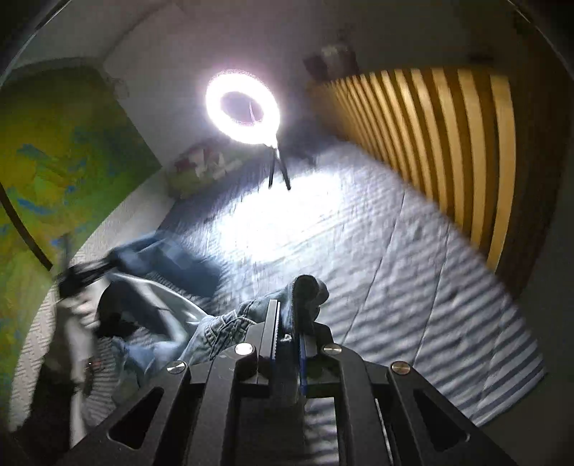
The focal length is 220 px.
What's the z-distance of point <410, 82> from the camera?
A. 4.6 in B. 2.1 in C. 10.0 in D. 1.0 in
C
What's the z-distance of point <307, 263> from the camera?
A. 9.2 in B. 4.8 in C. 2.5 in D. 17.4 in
D
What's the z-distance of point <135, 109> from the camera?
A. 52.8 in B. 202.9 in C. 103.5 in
A
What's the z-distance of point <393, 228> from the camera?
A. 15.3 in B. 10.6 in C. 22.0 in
A
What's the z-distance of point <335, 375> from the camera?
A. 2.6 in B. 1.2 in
A
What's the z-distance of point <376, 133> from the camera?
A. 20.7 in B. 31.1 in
A
